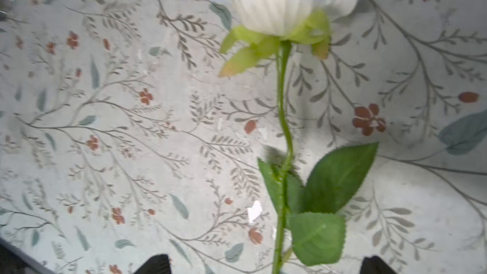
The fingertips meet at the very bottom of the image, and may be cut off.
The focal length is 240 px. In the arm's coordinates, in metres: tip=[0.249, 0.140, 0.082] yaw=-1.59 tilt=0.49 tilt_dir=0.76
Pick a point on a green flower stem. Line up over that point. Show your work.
Green flower stem: pixel (288, 159)
Going straight down, the gripper lands at: (304, 201)
Gap right in the picture: about -0.012 m
Gap up in the picture: about 0.025 m
Picture right, in the arm's axes = (cos(yaw), sin(yaw)) = (cos(-1.59), sin(-1.59)) = (-0.019, -1.000)
Picture up, in the arm's axes = (-sin(yaw), cos(yaw)) = (1.000, -0.019)
Move = gap right * picture right + gap up * picture up = -0.012 * (-0.019, -1.000) + 0.025 * (1.000, -0.019) = (0.025, 0.012) m
New position = tip + move = (0.249, 0.140) + (0.025, 0.012) = (0.274, 0.152) m
Length of the move = sqrt(0.025^2 + 0.012^2) = 0.028 m
Lined up already (within 0.02 m)? 0.028 >= 0.02, so no
